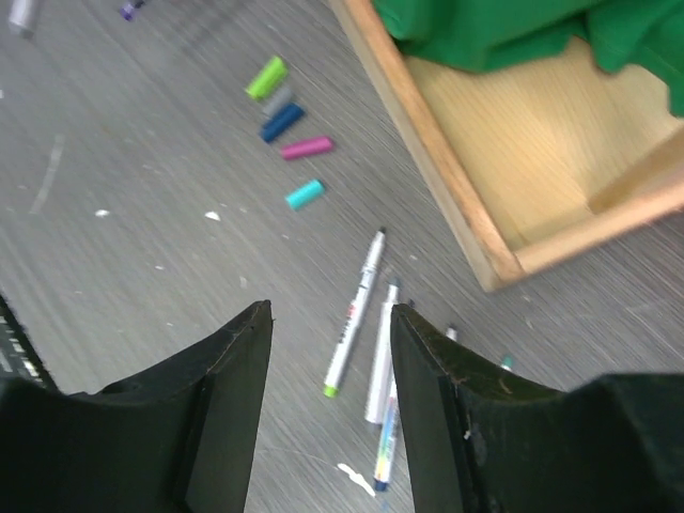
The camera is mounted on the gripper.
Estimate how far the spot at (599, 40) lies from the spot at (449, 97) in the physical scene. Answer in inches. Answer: 4.4 in
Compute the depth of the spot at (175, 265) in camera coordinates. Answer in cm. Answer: 35.3 cm
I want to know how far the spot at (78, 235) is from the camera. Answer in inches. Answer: 14.7 in
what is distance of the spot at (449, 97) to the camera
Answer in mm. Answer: 339 mm
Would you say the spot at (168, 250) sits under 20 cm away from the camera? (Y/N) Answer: N
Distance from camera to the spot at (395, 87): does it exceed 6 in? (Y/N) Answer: Y
